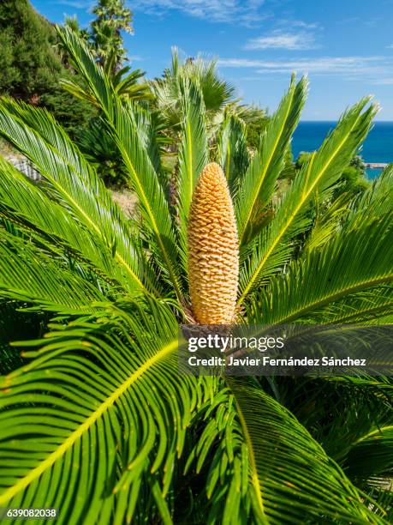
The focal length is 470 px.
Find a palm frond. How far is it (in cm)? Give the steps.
Location: (130, 156)
Edges: (66, 27), (181, 295)
Span in pixels = sqrt((181 - 66)^2 + (295 - 27)^2) = 292 px
Real span: about 87.5 cm
Distance = focal length * real span / span in pixels = 470 * 87.5 / 292 = 140.8 cm
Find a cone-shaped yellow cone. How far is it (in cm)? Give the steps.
Location: (212, 249)
Edges: (212, 163), (214, 322)
Span in pixels = sqrt((214 - 212)^2 + (322 - 163)^2) = 159 px
Real span: about 40.2 cm
Distance = focal length * real span / span in pixels = 470 * 40.2 / 159 = 118.8 cm
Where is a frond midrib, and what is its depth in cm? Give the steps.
Location: (297, 208)
Edges: (237, 302), (359, 115)
Span in pixels = sqrt((359 - 237)^2 + (302 - 115)^2) = 223 px
Real span: about 67.9 cm
Distance = focal length * real span / span in pixels = 470 * 67.9 / 223 = 143.1 cm
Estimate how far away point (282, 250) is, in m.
1.46
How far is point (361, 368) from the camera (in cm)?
108.5
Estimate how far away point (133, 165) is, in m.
1.42
